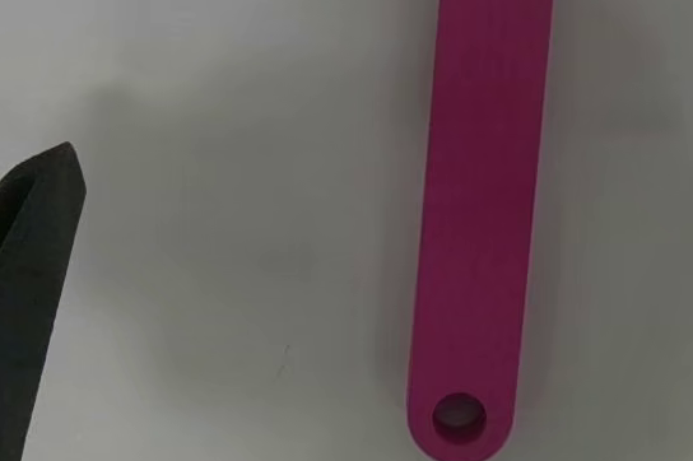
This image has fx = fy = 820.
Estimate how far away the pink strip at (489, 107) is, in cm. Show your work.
Actual span ~ 1.8 cm
Edges: (430, 103), (543, 112)
Span in pixels = sqrt((543 - 430)**2 + (112 - 103)**2) = 113 px
Depth = focal length * actual span / span in pixels = 820 * 1.8 / 113 = 13.1 cm
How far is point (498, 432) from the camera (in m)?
0.139
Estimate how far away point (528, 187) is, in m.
0.133
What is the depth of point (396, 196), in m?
0.148
